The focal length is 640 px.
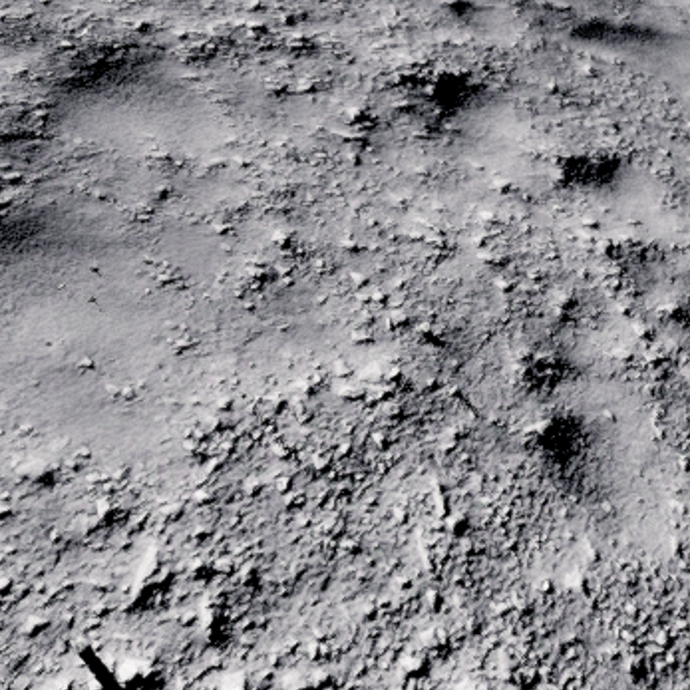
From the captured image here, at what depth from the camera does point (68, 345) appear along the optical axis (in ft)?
7.76

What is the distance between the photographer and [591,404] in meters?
2.95

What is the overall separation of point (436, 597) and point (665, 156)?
12.7ft

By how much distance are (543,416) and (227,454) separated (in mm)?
1375

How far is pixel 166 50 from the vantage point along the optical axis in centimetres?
398

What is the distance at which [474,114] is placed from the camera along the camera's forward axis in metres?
4.48

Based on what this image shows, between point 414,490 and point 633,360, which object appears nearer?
point 414,490

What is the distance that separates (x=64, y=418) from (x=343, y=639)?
4.02 ft

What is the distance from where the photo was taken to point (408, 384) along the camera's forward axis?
107 inches

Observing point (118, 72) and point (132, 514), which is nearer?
point (132, 514)

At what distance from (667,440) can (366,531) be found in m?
1.51

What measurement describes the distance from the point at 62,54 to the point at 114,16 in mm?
590

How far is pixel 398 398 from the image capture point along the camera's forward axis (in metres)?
2.66

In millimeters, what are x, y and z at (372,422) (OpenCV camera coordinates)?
(98, 323, 2536)

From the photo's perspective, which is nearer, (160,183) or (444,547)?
(444,547)

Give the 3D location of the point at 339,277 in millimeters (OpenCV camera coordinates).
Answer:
(-48, -288, 3072)

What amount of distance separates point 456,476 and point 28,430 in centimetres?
159

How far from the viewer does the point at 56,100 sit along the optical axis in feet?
11.0

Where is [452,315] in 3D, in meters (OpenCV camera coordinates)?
(0.47, -0.11, 3.10)

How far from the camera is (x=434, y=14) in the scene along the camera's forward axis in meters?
5.38

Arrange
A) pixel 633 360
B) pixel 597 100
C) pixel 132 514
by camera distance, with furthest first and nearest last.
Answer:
1. pixel 597 100
2. pixel 633 360
3. pixel 132 514

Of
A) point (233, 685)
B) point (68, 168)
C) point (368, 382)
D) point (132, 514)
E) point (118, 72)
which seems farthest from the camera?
point (118, 72)

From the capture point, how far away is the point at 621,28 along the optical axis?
629 cm
